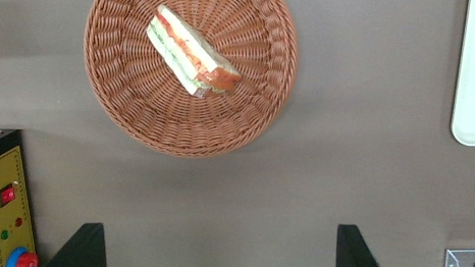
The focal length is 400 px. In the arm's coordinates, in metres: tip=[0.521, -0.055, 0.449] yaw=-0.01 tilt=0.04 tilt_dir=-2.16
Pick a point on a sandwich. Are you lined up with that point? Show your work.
Sandwich: at (193, 52)
Where the gripper would land: (250, 81)
Offset right in the picture ≈ -0.067 m
Offset up in the picture ≈ 0.049 m
Picture right, in the arm's axes = (cos(yaw), sin(yaw)) = (cos(-0.01), sin(-0.01)) = (1.000, -0.010)
Picture up, in the arm's axes = (-sin(yaw), cos(yaw)) = (0.010, 1.000)
Move = offset right × picture right + offset up × picture up = -0.067 × (1.000, -0.010) + 0.049 × (0.010, 1.000) = (-0.067, 0.050) m
New position = tip + move = (0.521, -0.055) + (-0.067, 0.050) = (0.454, -0.005) m
Length of the move = √((-0.067)² + 0.050²) = 0.084 m
Lined up (within 0.02 m)? 0.084 ≥ 0.02, so no
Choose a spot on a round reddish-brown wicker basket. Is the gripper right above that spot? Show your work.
Round reddish-brown wicker basket: at (257, 6)
Where the gripper would land: (250, 81)
Offset right in the picture ≈ 0.012 m
Offset up in the picture ≈ 0.108 m
Picture right, in the arm's axes = (cos(yaw), sin(yaw)) = (cos(-0.01), sin(-0.01)) = (1.000, -0.010)
Picture up, in the arm's axes = (-sin(yaw), cos(yaw)) = (0.010, 1.000)
Move = offset right × picture right + offset up × picture up = 0.012 × (1.000, -0.010) + 0.108 × (0.010, 1.000) = (0.013, 0.108) m
New position = tip + move = (0.521, -0.055) + (0.013, 0.108) = (0.534, 0.053) m
Length of the move = √(0.013² + 0.108²) = 0.109 m
Lined up (within 0.02 m)? 0.109 ≥ 0.02, so no
